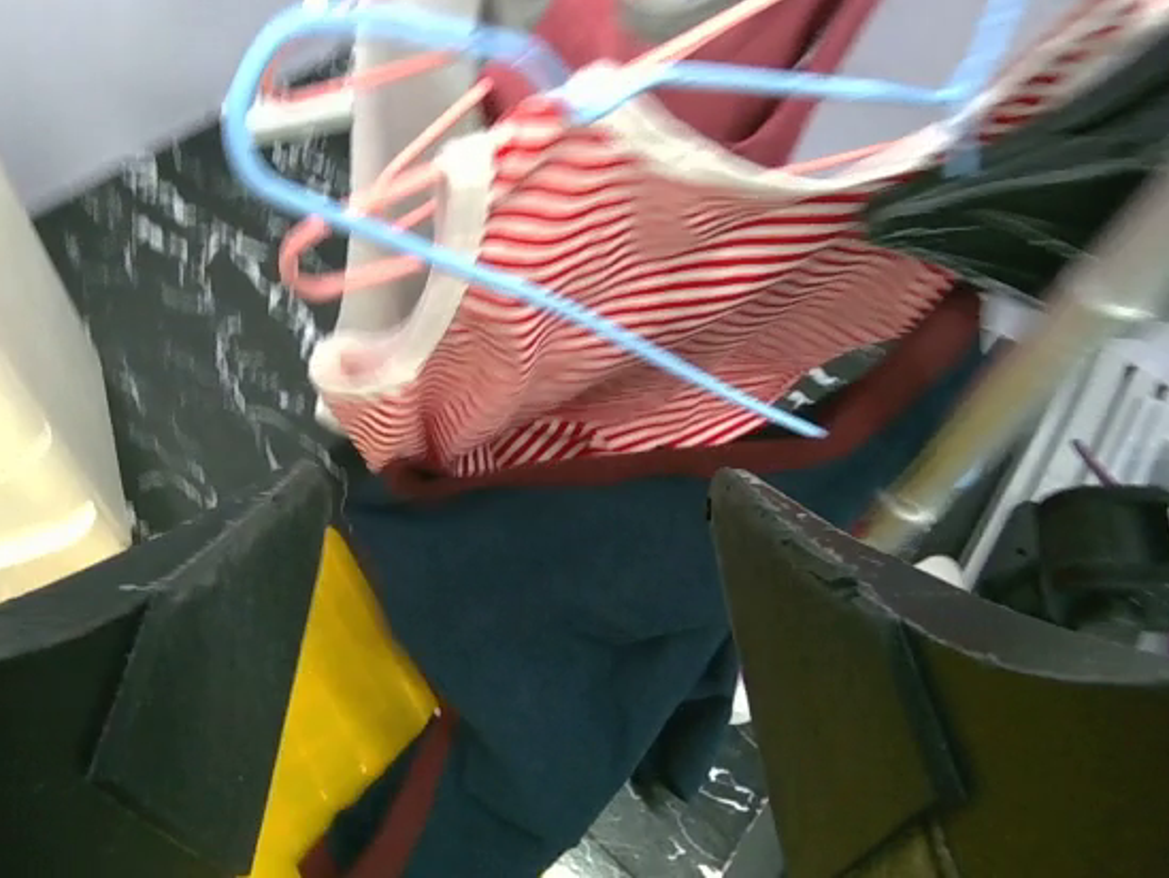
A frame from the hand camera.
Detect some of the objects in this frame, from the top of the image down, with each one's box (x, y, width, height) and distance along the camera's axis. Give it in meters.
dark red garment: [381, 288, 601, 213], 0.339 m
dark navy cloth: [328, 352, 654, 526], 0.411 m
yellow cloth: [247, 529, 187, 349], 0.498 m

